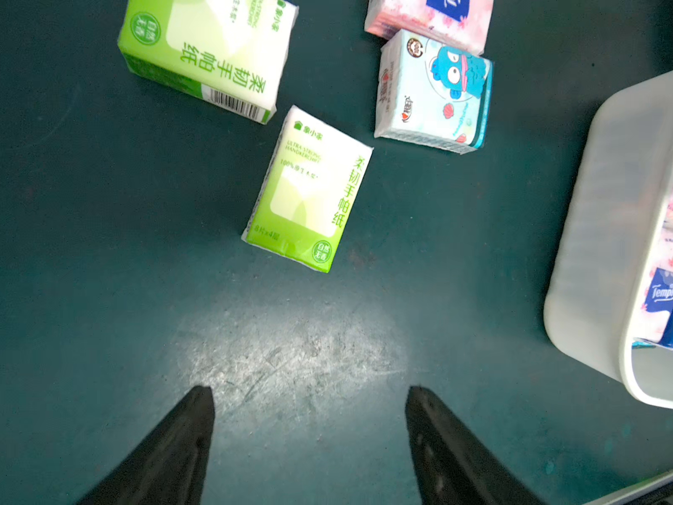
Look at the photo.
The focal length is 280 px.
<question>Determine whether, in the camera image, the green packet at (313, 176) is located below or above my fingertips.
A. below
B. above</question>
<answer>B. above</answer>
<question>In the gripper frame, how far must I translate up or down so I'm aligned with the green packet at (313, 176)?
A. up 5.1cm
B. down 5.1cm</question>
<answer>A. up 5.1cm</answer>
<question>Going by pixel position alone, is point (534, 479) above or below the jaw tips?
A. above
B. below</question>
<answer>B. below</answer>
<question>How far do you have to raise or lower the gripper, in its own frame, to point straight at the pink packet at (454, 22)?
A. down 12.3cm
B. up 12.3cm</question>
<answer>B. up 12.3cm</answer>
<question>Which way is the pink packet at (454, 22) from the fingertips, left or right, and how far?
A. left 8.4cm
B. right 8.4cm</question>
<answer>B. right 8.4cm</answer>
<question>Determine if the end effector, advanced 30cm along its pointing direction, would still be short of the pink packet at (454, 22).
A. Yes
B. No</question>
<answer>B. No</answer>
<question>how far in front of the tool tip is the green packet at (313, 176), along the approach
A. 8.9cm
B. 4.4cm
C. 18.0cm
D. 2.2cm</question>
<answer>A. 8.9cm</answer>
